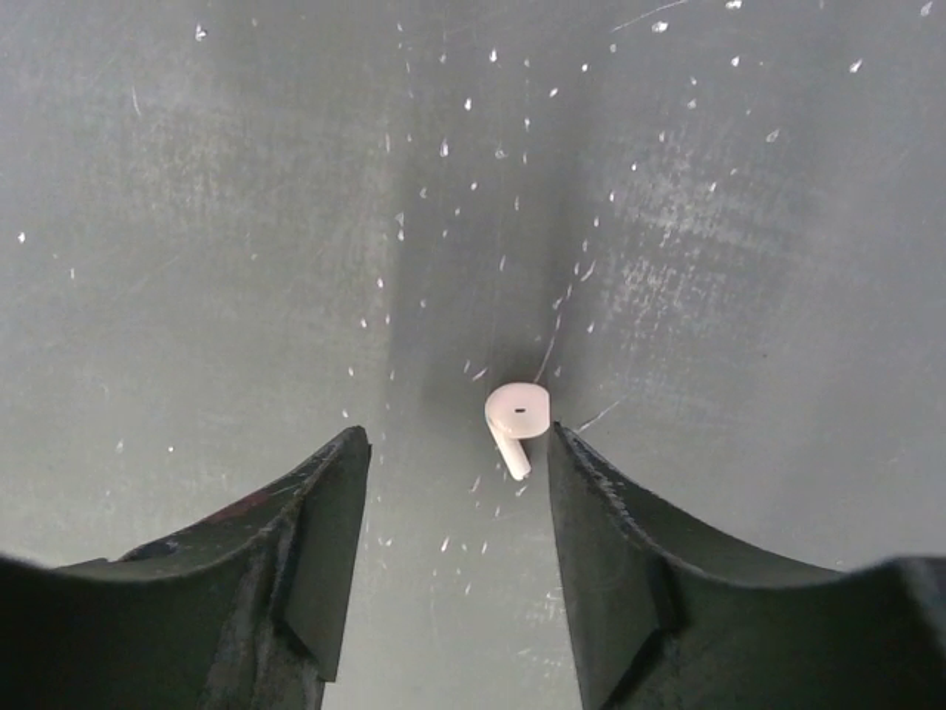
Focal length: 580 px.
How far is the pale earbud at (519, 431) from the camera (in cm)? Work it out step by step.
Physical size ≈ 1.4 cm
Edges: (491, 431), (543, 431)
Apparent size = 543 - 491 = 52 px
Distance = focal length · physical size / apparent size = 580 · 1.4 / 52 = 15.6 cm
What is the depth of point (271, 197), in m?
0.150
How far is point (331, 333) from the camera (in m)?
0.163
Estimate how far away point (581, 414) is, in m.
0.167
